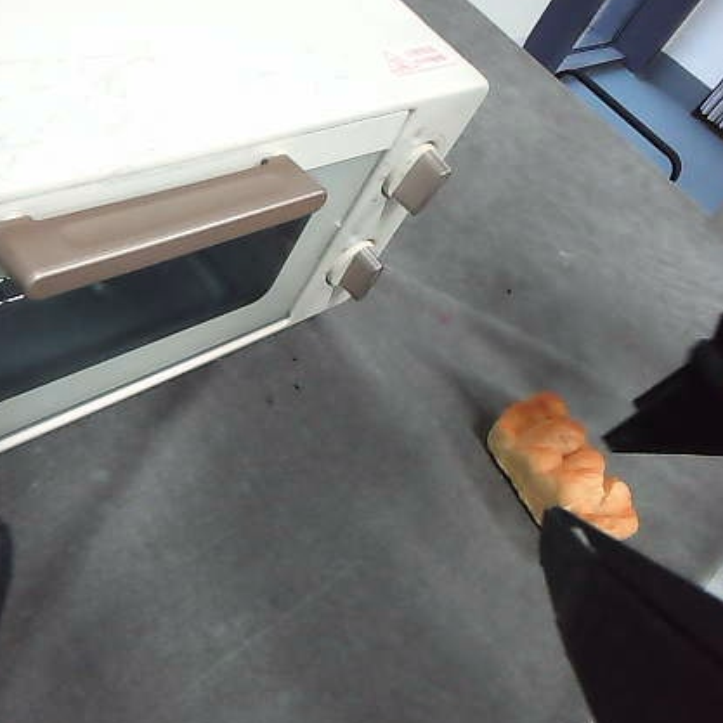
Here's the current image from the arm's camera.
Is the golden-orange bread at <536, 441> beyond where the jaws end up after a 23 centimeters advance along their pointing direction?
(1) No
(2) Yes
2

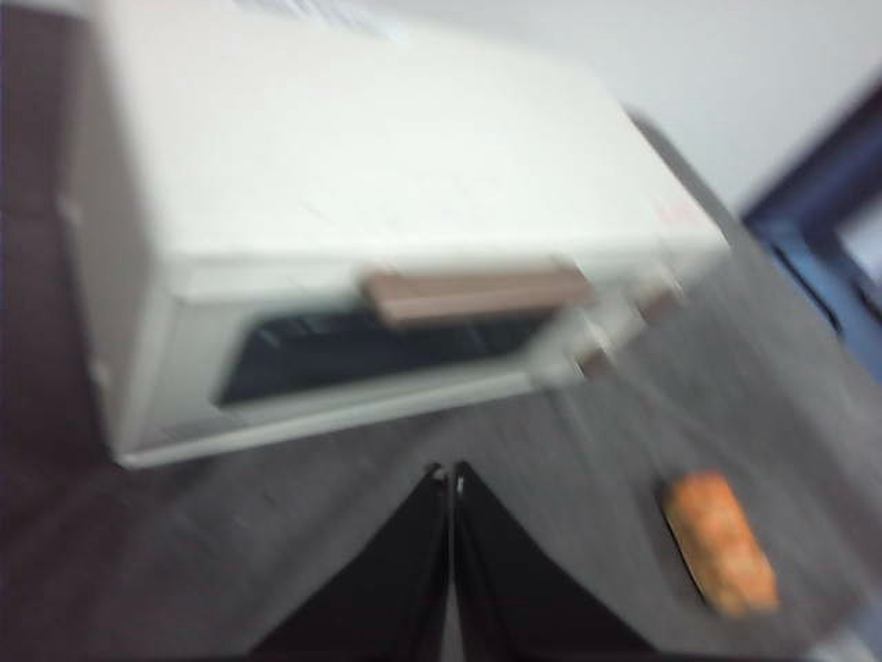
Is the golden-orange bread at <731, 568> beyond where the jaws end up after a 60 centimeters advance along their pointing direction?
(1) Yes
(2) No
2

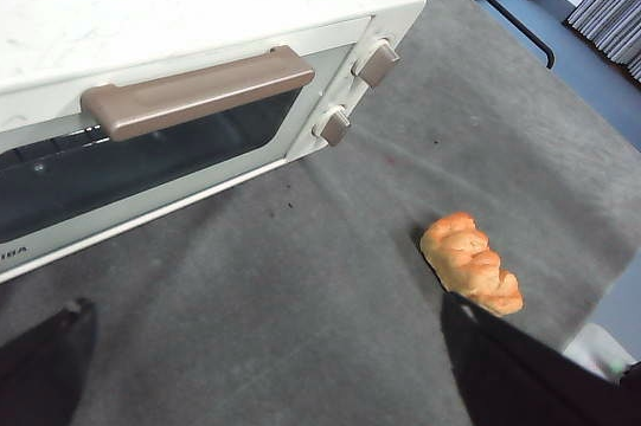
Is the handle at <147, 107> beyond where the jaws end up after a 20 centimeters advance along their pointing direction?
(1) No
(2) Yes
1

